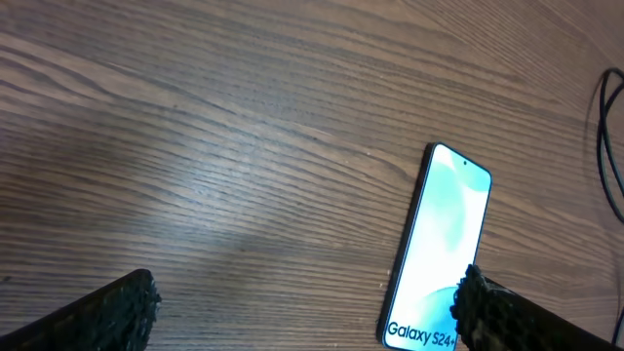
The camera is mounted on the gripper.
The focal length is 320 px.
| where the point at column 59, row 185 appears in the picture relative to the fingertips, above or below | Above. |
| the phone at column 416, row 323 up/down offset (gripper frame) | Down: 126 millimetres. |
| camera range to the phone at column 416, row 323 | 231 millimetres. |
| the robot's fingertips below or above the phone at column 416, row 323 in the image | Above. |
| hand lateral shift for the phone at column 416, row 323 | Right: 77 millimetres. |
